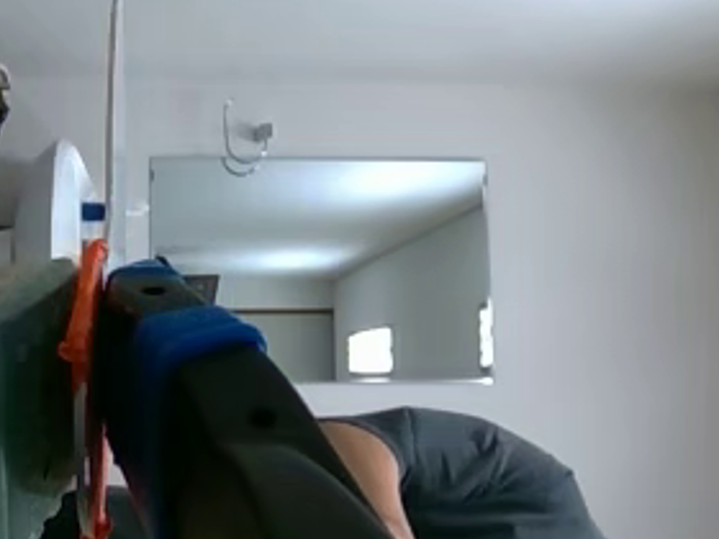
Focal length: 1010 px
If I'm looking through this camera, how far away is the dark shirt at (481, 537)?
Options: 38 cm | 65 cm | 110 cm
110 cm
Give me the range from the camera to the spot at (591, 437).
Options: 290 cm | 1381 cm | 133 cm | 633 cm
290 cm
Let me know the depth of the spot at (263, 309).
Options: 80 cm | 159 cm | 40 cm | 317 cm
317 cm
